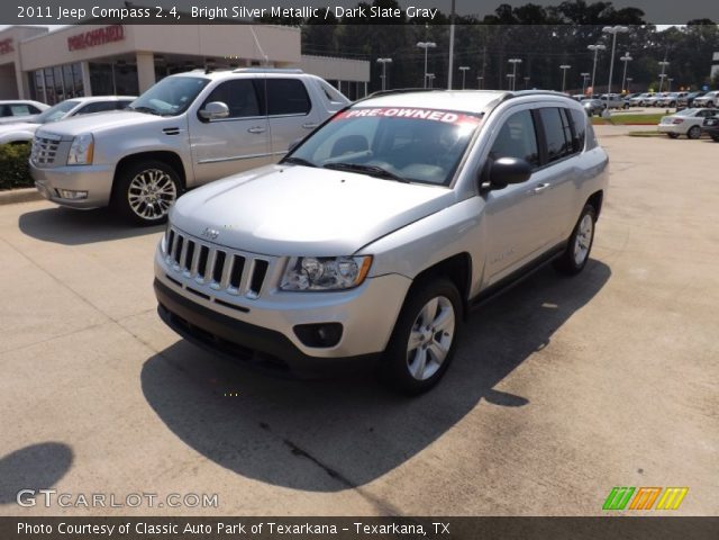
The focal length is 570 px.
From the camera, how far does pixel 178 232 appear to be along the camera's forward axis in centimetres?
356

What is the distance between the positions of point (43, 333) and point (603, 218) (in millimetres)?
7600

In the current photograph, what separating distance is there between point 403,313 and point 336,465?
900 millimetres

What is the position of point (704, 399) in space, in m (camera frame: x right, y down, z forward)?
(2.21, 0.83, 3.66)

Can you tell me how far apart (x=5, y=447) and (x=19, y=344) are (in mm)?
1338

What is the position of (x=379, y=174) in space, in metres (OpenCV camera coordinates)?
(0.13, -0.65, 3.90)

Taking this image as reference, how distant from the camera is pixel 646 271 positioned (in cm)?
623

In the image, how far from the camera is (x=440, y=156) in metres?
3.91

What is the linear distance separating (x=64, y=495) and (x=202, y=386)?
1075mm

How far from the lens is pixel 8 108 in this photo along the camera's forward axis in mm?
13516

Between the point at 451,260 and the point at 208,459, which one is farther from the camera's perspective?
the point at 451,260

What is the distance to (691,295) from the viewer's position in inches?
218

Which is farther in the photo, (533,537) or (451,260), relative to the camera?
(451,260)

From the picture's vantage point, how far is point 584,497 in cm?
278

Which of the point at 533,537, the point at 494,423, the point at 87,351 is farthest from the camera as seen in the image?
the point at 87,351

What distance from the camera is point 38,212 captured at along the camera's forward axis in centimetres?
820

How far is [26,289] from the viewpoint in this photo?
5.19 metres

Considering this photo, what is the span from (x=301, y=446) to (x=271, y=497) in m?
0.42

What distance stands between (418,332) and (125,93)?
31915 mm

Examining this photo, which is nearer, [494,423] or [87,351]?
[494,423]

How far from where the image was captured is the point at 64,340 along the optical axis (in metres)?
4.22

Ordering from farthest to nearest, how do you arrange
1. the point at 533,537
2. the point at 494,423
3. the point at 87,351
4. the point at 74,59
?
the point at 74,59, the point at 87,351, the point at 494,423, the point at 533,537

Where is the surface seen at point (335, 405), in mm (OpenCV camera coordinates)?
(-147, 823, 3486)
